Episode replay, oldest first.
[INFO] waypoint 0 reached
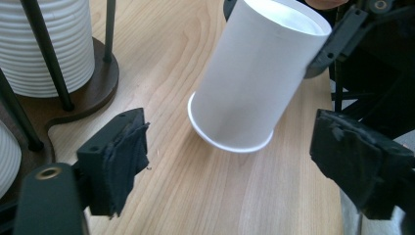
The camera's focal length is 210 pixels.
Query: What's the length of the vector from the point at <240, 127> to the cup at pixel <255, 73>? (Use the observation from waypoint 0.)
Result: 4.1 cm
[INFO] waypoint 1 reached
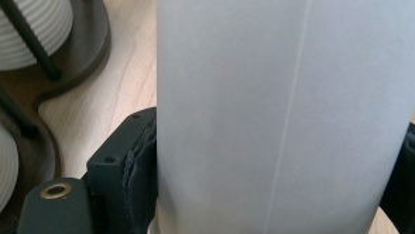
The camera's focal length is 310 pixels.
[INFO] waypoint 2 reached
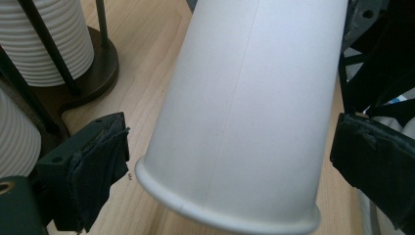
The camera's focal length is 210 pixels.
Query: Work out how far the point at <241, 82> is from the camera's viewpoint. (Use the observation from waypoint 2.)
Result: 5.4 cm
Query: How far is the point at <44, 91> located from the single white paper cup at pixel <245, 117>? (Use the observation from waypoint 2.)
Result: 19.7 cm
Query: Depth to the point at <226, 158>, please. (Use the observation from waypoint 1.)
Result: 6.2 cm
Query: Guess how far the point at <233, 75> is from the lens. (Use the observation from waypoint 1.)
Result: 5.5 cm
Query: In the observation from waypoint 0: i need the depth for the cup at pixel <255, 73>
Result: 12.2 cm
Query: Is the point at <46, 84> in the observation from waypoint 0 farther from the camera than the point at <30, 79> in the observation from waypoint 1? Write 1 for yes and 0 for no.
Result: 0
